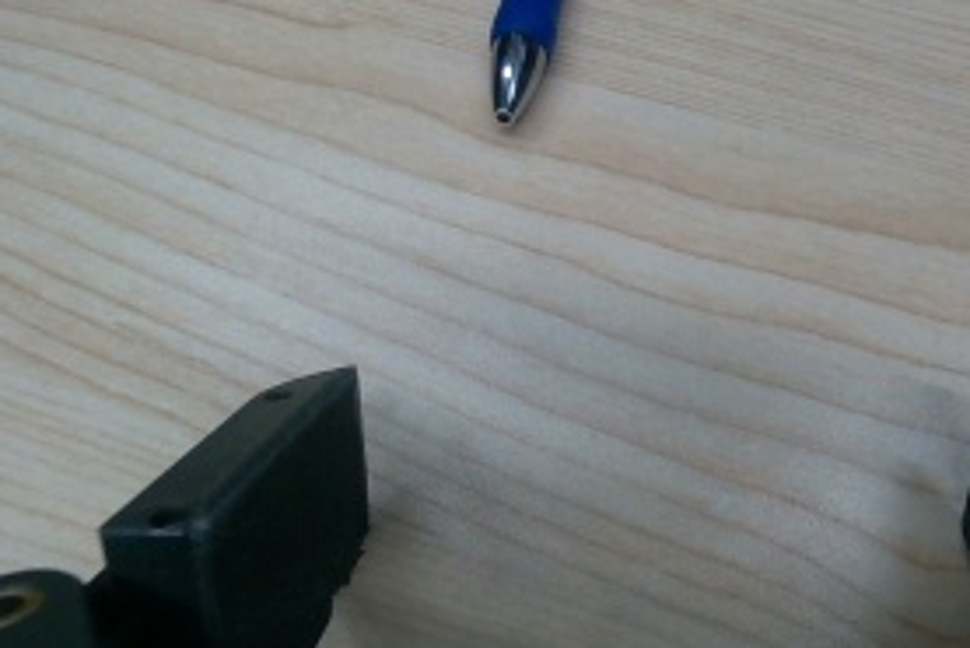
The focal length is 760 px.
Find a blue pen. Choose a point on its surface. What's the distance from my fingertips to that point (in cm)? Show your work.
Where the fingertips would meet: pixel (650, 425), depth ≈ 11.2 cm
Blue pen: pixel (523, 36), depth ≈ 13.3 cm
Forward = object depth - fingertip depth = 13.3 - 11.2 = 2.1 cm
Right of the fingertips ≈ -2.1 cm
Down from the fingertips ≈ -6.7 cm
Distance = √(forward² + right² + down²) = √(2.1² + (-2.1)² + (-6.7)²) = 7.3 cm
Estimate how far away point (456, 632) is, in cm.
9.8
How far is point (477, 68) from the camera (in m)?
0.14
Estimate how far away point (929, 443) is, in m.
0.11
